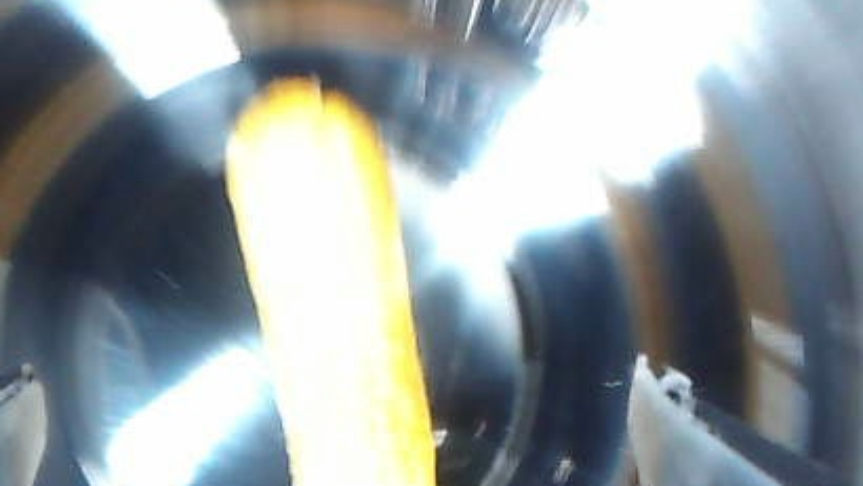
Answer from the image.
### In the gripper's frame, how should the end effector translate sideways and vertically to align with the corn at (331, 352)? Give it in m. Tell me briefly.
Move 0.005 m left and 0.045 m down.

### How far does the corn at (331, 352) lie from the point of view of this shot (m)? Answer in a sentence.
The distance from the camera to the corn at (331, 352) is 0.235 m.

